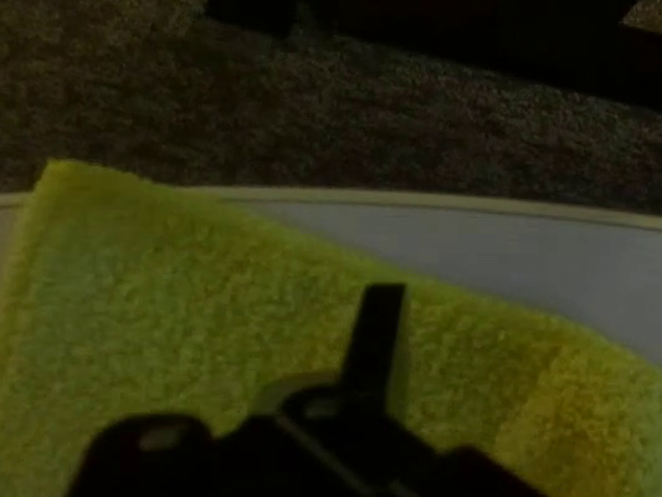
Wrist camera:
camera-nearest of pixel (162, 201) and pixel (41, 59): pixel (162, 201)
